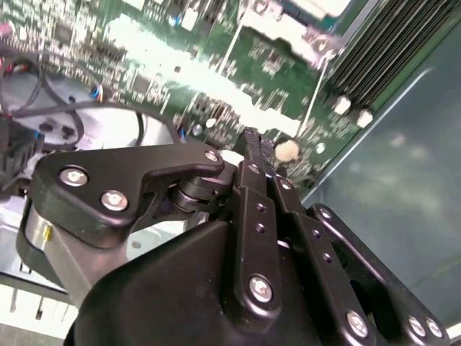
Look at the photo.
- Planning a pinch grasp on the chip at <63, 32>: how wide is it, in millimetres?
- 12 millimeters.
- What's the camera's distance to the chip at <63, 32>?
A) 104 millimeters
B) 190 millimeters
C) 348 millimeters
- B) 190 millimeters
